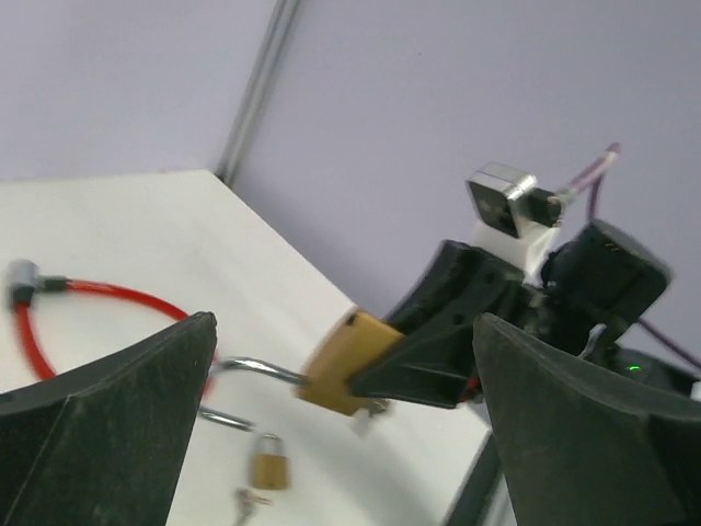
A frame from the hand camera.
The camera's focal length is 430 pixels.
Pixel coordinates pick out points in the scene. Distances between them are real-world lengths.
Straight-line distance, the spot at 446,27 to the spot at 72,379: 66.9 cm.
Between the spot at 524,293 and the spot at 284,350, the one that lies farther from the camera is the spot at 284,350.
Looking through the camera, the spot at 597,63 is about 53.2 cm away.
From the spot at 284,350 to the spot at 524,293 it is 38.0 cm.
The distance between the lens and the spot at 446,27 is 61.0 cm.
